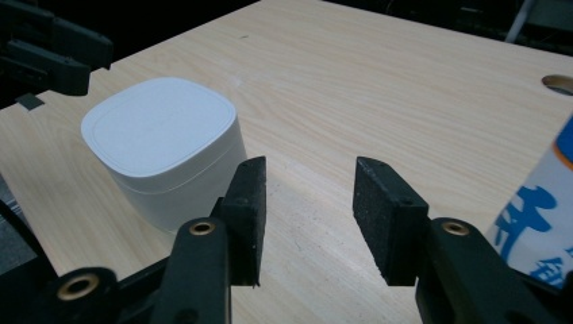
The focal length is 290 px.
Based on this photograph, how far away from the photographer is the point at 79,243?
24.3 cm

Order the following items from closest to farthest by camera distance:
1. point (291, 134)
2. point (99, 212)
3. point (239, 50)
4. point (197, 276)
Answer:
1. point (197, 276)
2. point (99, 212)
3. point (291, 134)
4. point (239, 50)

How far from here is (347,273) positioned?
0.21m

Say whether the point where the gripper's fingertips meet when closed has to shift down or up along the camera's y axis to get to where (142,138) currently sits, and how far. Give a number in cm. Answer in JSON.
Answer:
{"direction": "up", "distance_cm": 1.9}

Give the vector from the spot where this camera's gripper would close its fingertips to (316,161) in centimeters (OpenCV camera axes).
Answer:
(2.2, -0.7, 18.0)

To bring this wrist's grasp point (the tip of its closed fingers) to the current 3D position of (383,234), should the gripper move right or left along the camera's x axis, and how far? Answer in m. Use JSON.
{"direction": "right", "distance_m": 0.017}

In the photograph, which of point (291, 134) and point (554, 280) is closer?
point (554, 280)

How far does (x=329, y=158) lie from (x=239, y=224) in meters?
0.23

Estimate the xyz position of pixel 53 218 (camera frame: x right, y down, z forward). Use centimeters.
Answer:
(-21.0, 5.1, 26.2)

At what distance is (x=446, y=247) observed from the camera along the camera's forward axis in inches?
2.38

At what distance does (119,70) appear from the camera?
17.56 inches

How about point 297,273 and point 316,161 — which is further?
point 316,161

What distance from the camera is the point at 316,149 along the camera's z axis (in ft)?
1.00

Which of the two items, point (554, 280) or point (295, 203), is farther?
point (295, 203)

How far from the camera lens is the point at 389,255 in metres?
0.08

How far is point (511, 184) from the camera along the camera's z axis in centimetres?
26.0

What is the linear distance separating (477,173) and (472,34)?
1736mm

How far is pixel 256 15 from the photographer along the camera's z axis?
1.858 feet

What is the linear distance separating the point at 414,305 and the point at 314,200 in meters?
0.11

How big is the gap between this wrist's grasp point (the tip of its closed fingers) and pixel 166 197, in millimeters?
81

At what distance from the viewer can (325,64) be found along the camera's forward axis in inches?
16.72

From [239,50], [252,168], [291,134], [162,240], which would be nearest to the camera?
[252,168]

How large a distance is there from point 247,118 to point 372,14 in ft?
1.18

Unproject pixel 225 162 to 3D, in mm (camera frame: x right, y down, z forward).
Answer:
(-34, 1, 164)

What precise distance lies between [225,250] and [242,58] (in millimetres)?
429

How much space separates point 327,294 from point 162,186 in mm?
135

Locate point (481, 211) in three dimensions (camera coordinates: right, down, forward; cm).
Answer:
(16.3, 4.1, 24.3)
